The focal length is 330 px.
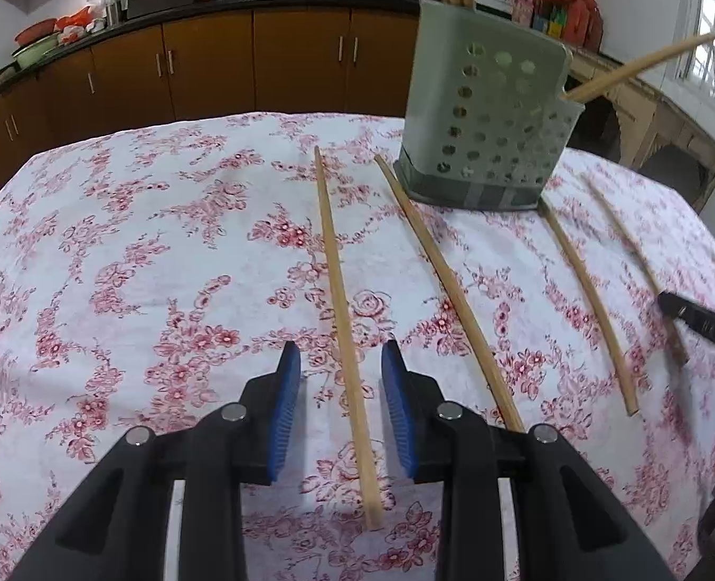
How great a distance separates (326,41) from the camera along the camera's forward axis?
39.08 inches

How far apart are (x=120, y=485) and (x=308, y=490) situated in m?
0.08

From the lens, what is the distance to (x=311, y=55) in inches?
40.56

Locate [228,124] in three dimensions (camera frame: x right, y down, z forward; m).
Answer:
(-0.134, -0.174, 0.290)

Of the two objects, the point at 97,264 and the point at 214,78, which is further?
the point at 214,78

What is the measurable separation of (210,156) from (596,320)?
33.4 cm

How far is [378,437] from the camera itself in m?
0.13

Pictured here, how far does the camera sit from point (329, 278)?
0.585 feet

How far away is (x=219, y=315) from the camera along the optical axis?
15.5 cm

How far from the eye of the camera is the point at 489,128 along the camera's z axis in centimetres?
18.3

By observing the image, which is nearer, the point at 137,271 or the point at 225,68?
the point at 137,271

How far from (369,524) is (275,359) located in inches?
3.35

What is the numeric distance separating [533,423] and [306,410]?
0.11m

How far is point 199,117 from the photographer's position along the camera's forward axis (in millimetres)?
1153

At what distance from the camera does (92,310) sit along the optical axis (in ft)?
0.47

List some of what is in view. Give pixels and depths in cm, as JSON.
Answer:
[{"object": "grey perforated utensil holder", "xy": [488, 122], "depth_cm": 18.0}, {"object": "floral tablecloth", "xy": [131, 255], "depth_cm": 17.1}]

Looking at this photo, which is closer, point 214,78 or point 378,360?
point 378,360

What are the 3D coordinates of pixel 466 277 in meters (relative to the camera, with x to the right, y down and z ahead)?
(0.066, -0.007, 0.190)
